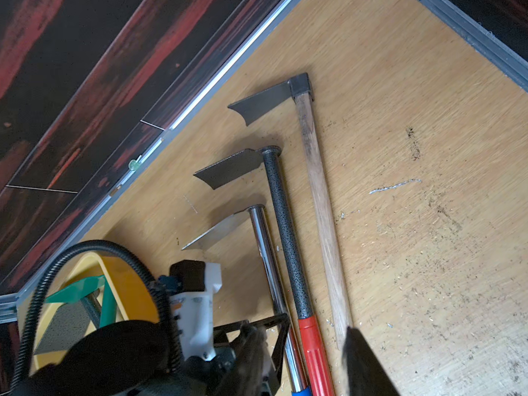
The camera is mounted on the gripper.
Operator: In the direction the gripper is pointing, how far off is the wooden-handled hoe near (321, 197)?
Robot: 24.9cm
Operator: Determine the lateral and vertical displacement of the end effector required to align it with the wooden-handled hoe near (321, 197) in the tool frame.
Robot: right by 3.0cm; down by 6.1cm
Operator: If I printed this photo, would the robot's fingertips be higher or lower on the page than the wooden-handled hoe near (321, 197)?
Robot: lower
